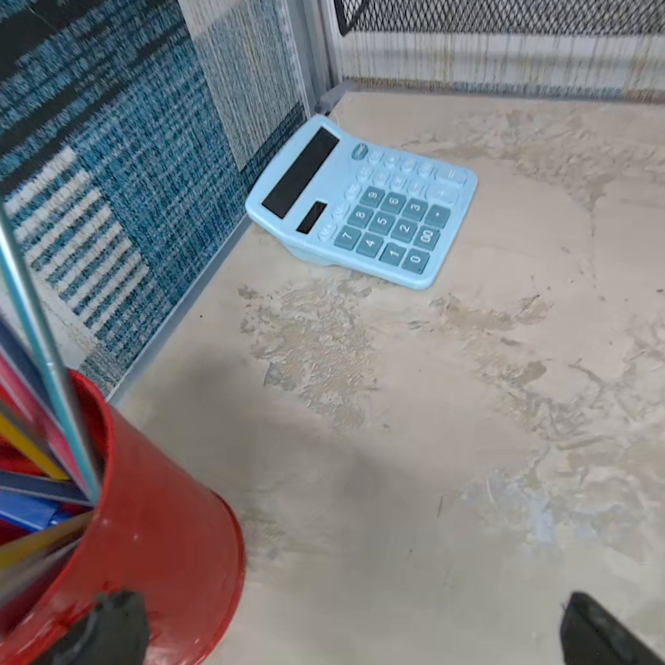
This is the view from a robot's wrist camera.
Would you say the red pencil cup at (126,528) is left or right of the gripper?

left

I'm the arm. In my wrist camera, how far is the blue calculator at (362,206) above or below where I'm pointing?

up: 0.043 m

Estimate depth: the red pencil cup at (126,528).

0.133 m

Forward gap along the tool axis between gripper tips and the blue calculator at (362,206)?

0.283 m

